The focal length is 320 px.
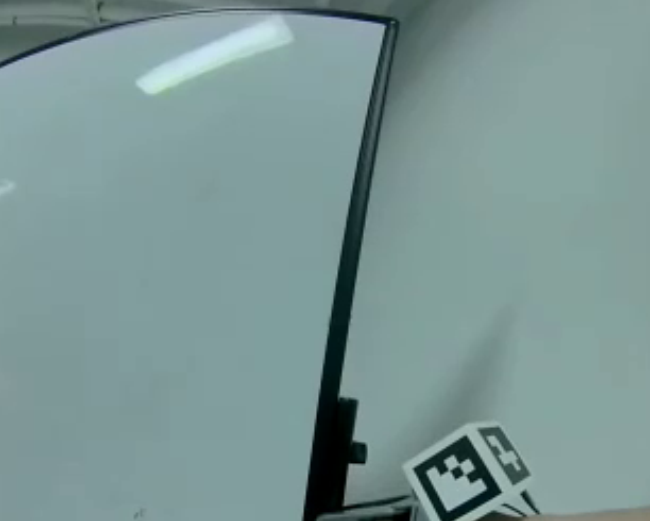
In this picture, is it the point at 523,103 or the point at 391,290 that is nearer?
the point at 523,103

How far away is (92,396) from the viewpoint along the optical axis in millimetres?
312

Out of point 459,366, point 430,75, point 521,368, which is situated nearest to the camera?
point 521,368

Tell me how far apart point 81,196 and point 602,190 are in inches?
35.37

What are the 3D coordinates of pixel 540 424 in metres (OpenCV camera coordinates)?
(0.437, 0.303, 0.498)

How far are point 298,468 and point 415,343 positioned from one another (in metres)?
0.765

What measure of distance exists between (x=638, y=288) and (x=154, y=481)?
0.794 m

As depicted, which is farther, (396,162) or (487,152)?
(396,162)

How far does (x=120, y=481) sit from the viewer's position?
0.278 metres

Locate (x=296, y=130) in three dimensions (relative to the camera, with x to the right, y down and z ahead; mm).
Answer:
(-36, -161, 411)

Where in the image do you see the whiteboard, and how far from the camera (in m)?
(103, 296), 0.351 m

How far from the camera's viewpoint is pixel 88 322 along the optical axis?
0.341m

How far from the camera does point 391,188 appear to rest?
1474 mm

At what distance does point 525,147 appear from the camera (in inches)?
31.69

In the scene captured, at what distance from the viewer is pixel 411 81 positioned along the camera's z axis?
1639mm

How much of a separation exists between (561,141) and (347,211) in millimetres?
683

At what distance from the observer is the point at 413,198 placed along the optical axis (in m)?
1.271

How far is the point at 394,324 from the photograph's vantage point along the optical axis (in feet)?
3.683
